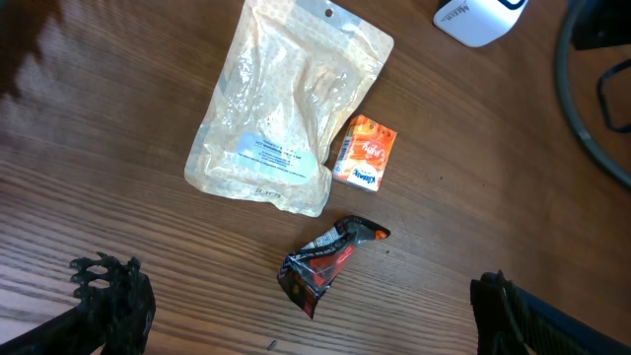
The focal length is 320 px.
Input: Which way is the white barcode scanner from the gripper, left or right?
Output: right
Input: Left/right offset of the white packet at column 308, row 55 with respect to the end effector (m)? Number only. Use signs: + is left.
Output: +0.009
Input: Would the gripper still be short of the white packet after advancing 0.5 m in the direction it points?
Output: no
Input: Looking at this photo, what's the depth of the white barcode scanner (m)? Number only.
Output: 0.387
